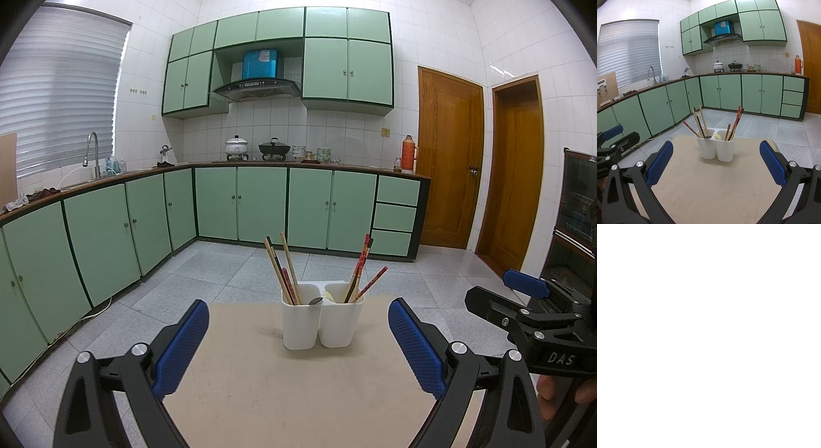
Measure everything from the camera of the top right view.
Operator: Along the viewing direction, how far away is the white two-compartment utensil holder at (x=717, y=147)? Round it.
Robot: 0.4 m
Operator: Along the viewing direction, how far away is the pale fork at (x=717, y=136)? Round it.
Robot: 0.4 m
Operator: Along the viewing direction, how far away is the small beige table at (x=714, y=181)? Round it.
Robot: 0.3 m
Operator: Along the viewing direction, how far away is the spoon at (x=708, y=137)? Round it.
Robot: 0.4 m
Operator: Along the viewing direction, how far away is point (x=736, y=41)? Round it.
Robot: 1.9 m
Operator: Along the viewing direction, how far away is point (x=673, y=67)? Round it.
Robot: 2.2 m
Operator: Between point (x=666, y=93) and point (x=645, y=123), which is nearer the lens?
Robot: Point (x=645, y=123)
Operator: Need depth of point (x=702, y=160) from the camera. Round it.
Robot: 0.4 m
